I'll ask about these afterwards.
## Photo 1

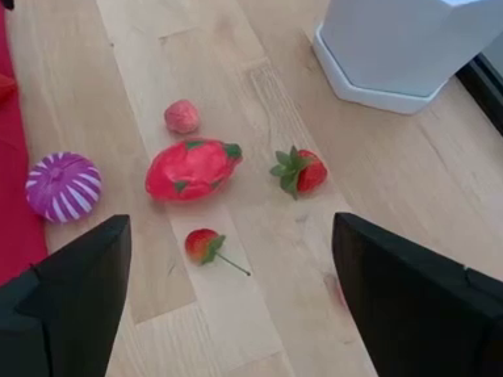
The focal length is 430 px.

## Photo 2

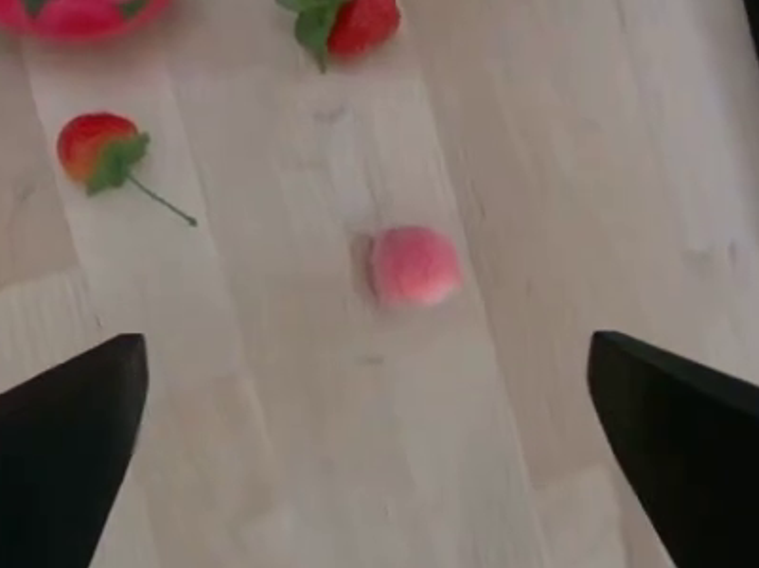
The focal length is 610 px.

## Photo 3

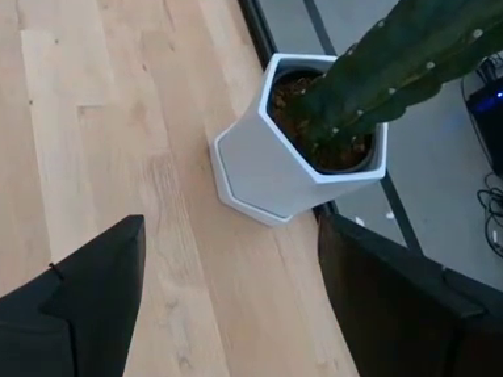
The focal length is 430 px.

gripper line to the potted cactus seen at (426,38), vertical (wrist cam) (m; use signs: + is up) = 0.033
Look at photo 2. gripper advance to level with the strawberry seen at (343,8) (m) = 0.127
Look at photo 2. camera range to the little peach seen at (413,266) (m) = 0.212
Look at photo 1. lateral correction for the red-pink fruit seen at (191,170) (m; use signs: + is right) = -0.010
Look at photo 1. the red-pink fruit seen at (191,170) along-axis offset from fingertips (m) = 0.195
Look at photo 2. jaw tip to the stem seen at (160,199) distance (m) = 0.114
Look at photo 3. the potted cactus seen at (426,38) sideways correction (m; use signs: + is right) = 0.141
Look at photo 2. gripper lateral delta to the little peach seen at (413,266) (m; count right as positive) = 0.026
